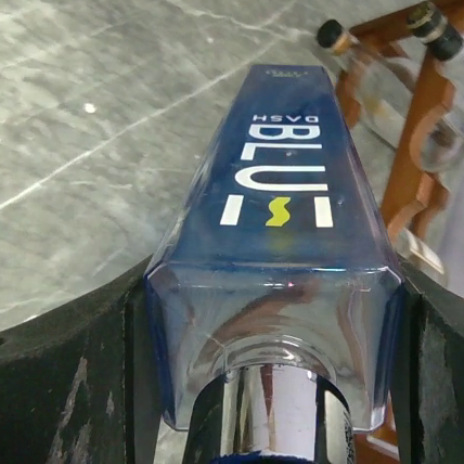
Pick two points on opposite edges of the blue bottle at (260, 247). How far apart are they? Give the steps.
True size ~ 5.9 cm
Endpoints: (160, 247), (392, 248)
Size in the image = sqrt((392 - 160)**2 + (248 - 247)**2) = 232 px
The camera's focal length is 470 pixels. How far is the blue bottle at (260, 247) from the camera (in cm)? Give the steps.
Distance from the camera = focal length * true size / size in the image = 470 * 5.9 / 232 = 12.0 cm
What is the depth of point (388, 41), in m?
0.53
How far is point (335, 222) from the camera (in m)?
0.13
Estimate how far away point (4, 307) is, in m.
0.31
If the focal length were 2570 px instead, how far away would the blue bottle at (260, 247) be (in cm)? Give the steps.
Distance from the camera = focal length * true size / size in the image = 2570 * 5.9 / 232 = 65.4 cm
